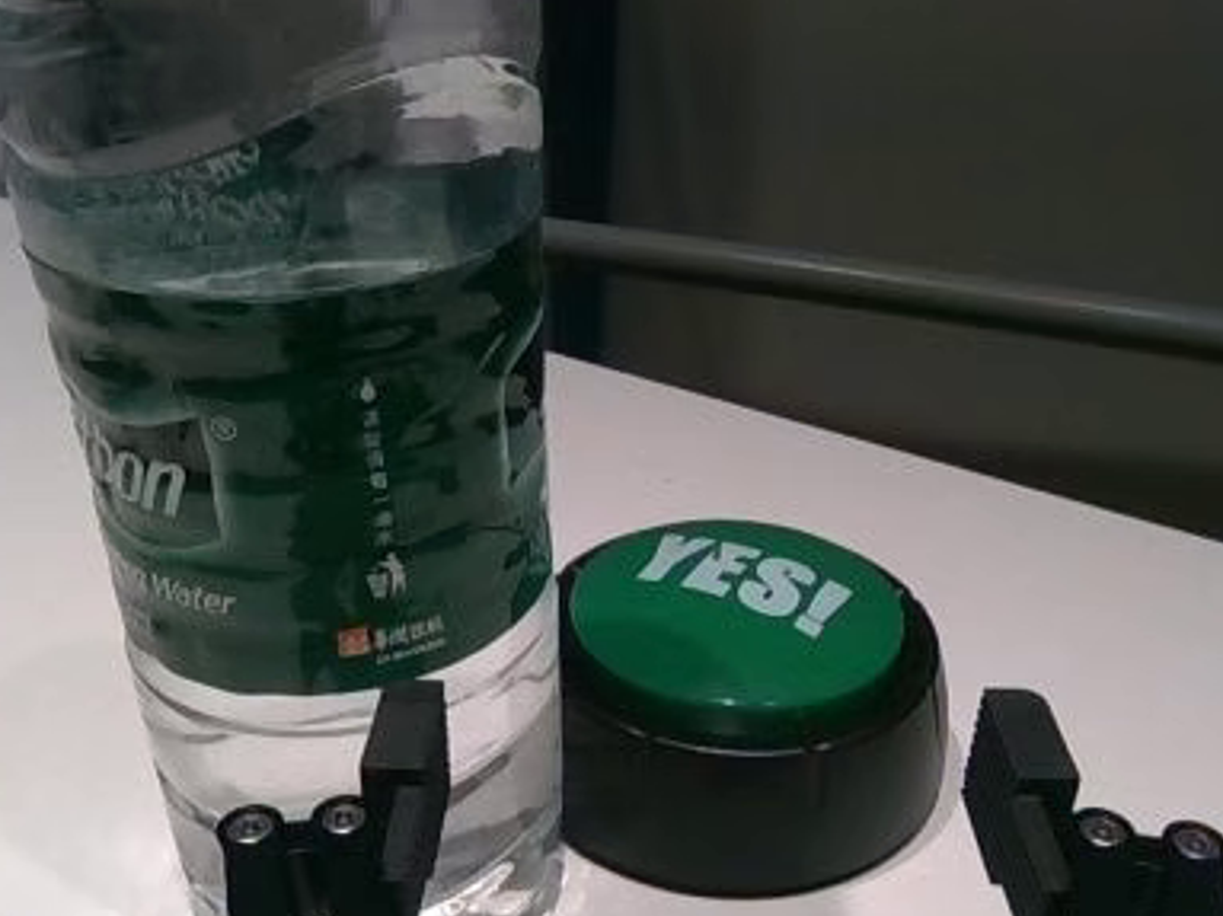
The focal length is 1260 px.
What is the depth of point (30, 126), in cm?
12.7
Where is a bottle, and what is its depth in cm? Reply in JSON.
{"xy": [253, 1], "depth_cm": 11.9}
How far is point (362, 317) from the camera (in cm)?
14.0
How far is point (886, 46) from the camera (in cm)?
73.2
